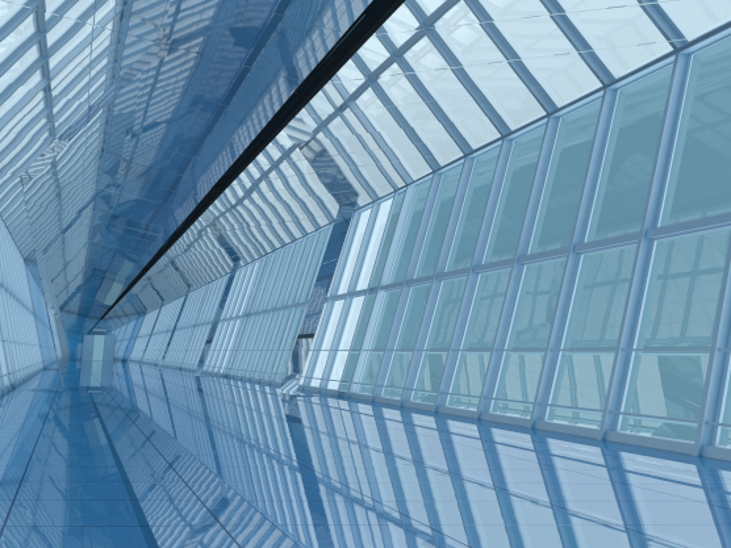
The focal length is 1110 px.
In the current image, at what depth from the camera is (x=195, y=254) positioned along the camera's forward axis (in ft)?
120

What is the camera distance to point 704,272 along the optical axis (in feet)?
125

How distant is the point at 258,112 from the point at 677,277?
26.4 metres

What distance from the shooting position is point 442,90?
13.6 m

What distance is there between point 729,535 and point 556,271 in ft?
98.2

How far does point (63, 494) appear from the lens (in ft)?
22.3

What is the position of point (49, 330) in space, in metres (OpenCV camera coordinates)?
(-6.51, 1.10, 23.76)

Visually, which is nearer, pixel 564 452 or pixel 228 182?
pixel 564 452

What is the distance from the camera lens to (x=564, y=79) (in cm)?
1437

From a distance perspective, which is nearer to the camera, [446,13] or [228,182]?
[446,13]

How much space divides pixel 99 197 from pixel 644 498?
61.3 feet

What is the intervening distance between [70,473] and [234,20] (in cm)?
430

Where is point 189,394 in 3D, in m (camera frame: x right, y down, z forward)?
(-3.51, 2.29, 23.49)

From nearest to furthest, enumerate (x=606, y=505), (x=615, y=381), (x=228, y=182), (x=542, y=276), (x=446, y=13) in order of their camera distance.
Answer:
1. (x=606, y=505)
2. (x=446, y=13)
3. (x=615, y=381)
4. (x=228, y=182)
5. (x=542, y=276)

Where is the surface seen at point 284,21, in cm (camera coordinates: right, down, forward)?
(-73, -225, 992)

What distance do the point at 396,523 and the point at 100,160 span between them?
1474 centimetres

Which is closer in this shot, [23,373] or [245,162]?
[245,162]

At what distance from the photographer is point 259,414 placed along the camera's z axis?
54.0 ft

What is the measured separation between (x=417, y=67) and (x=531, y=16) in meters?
1.86

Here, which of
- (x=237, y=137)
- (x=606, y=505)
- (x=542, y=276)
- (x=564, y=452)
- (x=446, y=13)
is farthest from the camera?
(x=542, y=276)

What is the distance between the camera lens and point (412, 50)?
10.9 meters

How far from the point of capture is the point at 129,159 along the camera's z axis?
18882 millimetres

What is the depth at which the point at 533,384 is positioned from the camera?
3410cm
